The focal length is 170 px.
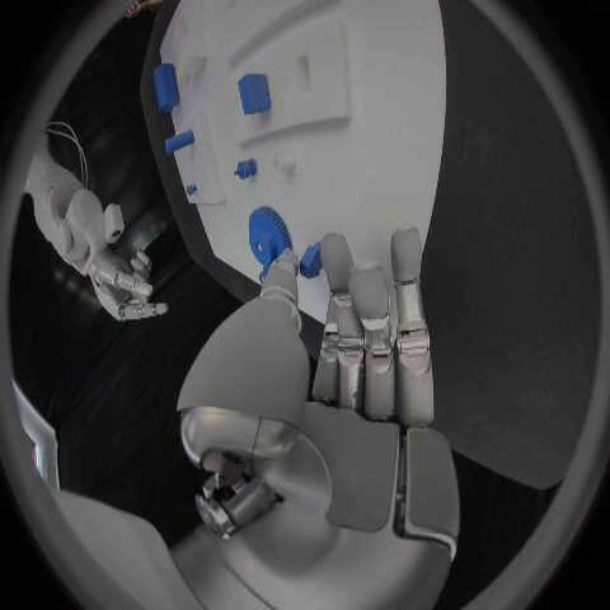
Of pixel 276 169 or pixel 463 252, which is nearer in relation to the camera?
pixel 463 252

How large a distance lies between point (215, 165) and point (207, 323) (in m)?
0.763

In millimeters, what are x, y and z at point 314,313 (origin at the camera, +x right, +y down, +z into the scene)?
(8, 8, 221)

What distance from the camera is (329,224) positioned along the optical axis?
0.145 metres

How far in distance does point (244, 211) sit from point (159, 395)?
0.850m

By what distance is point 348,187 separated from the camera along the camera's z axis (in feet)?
0.381

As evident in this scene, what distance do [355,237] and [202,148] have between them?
217 mm

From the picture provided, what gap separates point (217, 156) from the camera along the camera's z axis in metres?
0.176

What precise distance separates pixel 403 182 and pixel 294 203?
3.88 inches

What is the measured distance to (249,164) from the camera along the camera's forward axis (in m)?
0.148

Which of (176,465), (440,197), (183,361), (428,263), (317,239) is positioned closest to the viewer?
(440,197)

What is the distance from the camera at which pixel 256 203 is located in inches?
7.32

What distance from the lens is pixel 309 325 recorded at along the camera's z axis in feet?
0.780

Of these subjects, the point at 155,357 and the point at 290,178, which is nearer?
the point at 290,178

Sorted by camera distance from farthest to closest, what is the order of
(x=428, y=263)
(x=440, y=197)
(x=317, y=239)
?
(x=317, y=239)
(x=428, y=263)
(x=440, y=197)

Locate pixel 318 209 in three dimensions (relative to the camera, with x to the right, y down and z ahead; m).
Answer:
(0.009, -0.067, 0.143)

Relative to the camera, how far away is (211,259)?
15.32 inches

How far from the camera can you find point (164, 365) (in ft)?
2.278

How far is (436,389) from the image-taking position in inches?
6.03

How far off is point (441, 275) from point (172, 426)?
87.2cm

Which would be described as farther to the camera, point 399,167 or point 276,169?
point 276,169

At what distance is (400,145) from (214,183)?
0.762ft

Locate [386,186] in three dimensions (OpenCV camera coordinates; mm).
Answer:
(52, -63, 99)
